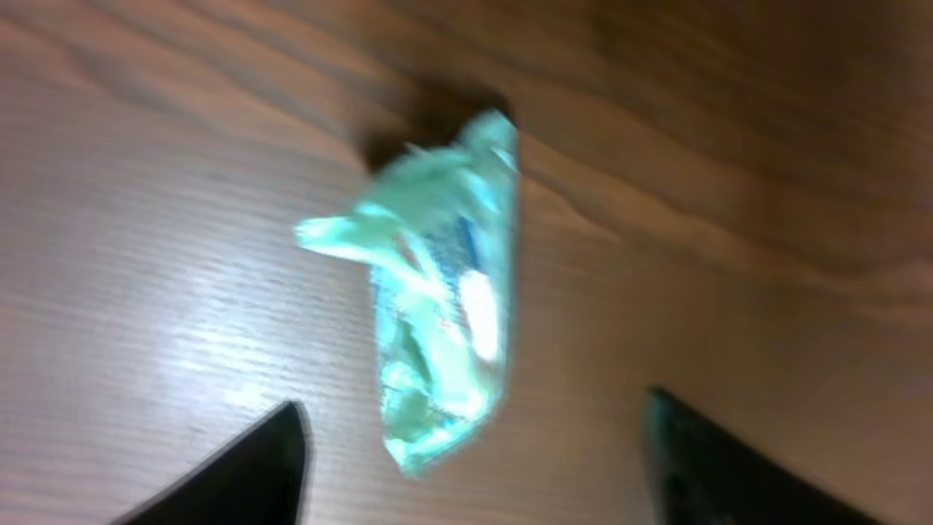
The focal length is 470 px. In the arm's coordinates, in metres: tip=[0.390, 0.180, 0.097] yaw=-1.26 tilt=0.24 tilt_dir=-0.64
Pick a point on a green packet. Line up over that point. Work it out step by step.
Green packet: pixel (426, 226)
Spot straight below the gripper: (423, 311)
Offset right in the picture ~ 0.001 m
Offset up in the picture ~ 0.028 m
Picture right, in the arm's axes = (cos(yaw), sin(yaw)) = (cos(-1.26), sin(-1.26)) = (0.306, -0.952)
Picture up, in the arm's axes = (-sin(yaw), cos(yaw)) = (0.952, 0.306)
Move = offset right * picture right + offset up * picture up = 0.001 * (0.306, -0.952) + 0.028 * (0.952, 0.306) = (0.027, 0.008) m
New position = tip + move = (0.390, 0.180) + (0.027, 0.008) = (0.417, 0.188) m
Length of the move = sqrt(0.027**2 + 0.008**2) = 0.028 m
Lined up before the move (within 0.02 m)? 0.028 >= 0.02, so no
